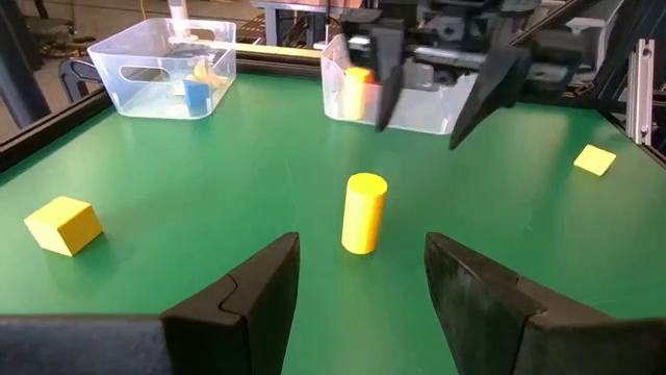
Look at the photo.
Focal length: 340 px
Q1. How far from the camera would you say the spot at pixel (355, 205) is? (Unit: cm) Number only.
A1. 24.4

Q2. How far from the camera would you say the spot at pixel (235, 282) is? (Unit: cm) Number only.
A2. 7.0

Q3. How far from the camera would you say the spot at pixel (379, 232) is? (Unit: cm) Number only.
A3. 29.3

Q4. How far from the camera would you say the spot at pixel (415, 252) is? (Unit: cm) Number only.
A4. 27.7

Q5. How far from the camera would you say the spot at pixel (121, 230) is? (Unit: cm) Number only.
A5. 27.9

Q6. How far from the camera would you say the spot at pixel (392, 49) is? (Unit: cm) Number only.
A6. 25.1

